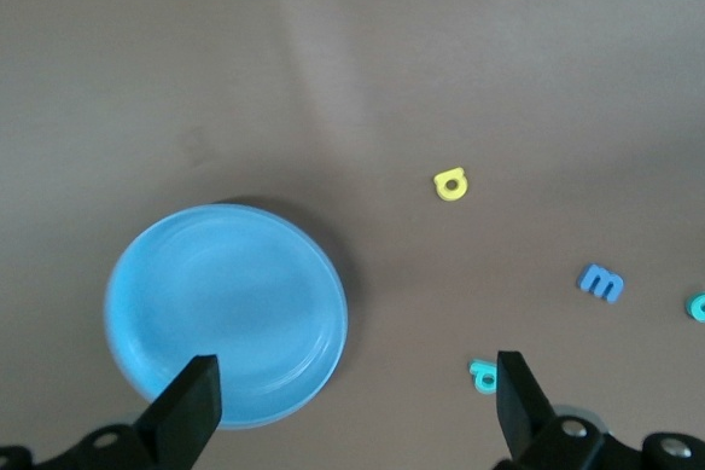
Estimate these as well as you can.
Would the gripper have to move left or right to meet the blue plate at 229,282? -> left
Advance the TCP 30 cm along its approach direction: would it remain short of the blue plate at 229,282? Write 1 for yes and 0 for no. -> 0
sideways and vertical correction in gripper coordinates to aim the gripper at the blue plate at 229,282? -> 12.8 cm left, 4.2 cm down
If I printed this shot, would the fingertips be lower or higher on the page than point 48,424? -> higher
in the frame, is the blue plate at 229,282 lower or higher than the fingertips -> higher
